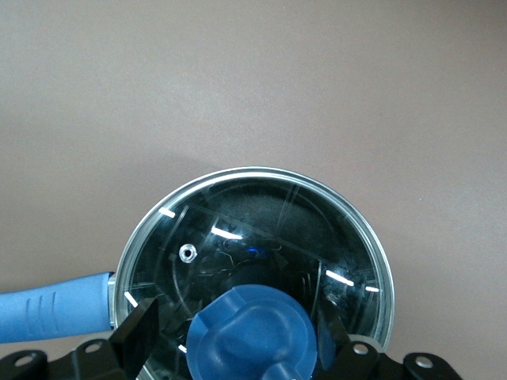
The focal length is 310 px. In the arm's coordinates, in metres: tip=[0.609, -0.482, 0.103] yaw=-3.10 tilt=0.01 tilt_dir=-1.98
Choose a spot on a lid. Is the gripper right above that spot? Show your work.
Lid: at (259, 226)
Spot straight below the gripper: (236, 309)
Offset right in the picture ~ 0.013 m
Offset up in the picture ~ 0.034 m
Picture right, in the arm's axes = (cos(yaw), sin(yaw)) = (cos(-3.10), sin(-3.10)) = (-0.999, -0.042)
Picture up, in the arm's axes = (-sin(yaw), cos(yaw)) = (0.042, -0.999)
Move = offset right * picture right + offset up * picture up = 0.013 * (-0.999, -0.042) + 0.034 * (0.042, -0.999) = (-0.012, -0.035) m
Goal = tip + move = (0.609, -0.482) + (-0.012, -0.035) = (0.597, -0.517) m
Length of the move = sqrt((-0.012)**2 + (-0.035)**2) = 0.037 m
Lined up (within 0.02 m)? 0.037 >= 0.02, so no
